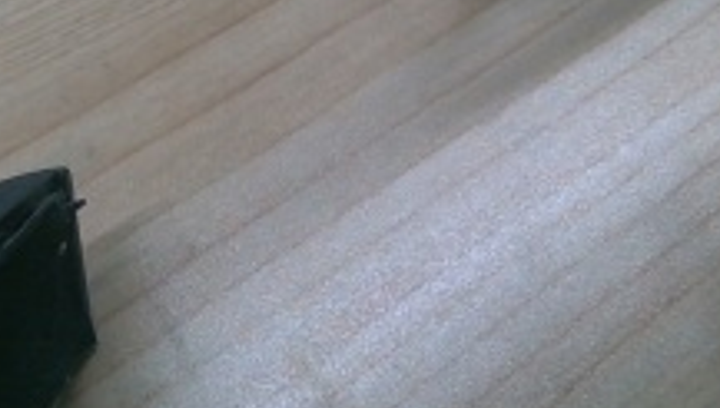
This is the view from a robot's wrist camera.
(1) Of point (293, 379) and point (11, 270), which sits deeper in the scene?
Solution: Point (293, 379) lies farther out.
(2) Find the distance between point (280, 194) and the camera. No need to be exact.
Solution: I'd say 10 cm.
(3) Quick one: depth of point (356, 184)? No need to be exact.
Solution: Roughly 11 cm.
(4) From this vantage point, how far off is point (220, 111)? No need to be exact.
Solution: Somewhere near 11 cm.
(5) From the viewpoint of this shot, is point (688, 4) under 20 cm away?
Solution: yes
